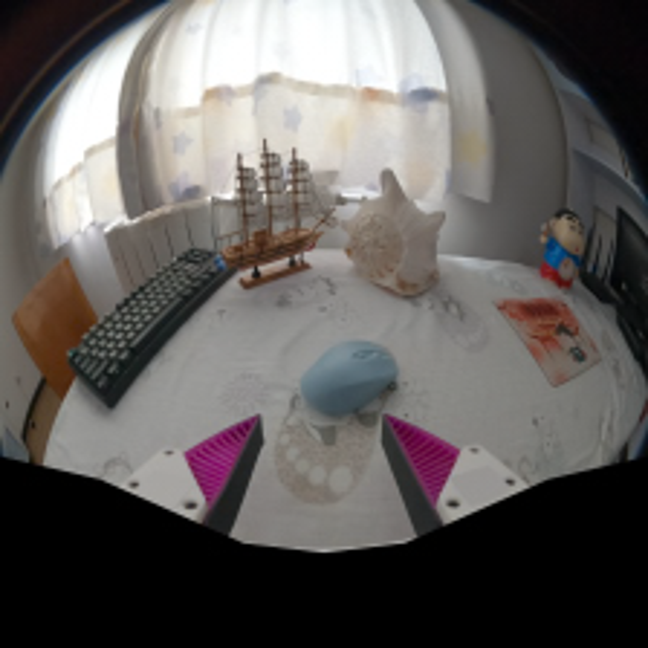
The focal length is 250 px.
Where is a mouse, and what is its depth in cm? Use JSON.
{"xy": [348, 377], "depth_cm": 22.8}
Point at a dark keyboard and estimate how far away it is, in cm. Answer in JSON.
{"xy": [117, 348], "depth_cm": 23.3}
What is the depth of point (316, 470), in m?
0.183
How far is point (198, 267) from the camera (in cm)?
39.9
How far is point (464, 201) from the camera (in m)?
0.628
